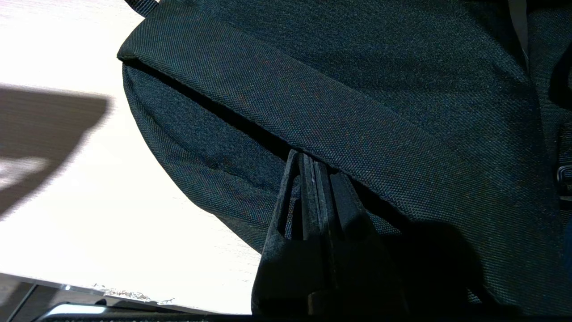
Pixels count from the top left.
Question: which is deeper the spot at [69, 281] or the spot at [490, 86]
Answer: the spot at [69, 281]

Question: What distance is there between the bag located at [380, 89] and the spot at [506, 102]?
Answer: roughly 6.4 cm

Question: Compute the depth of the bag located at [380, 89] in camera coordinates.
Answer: roughly 15.7 cm

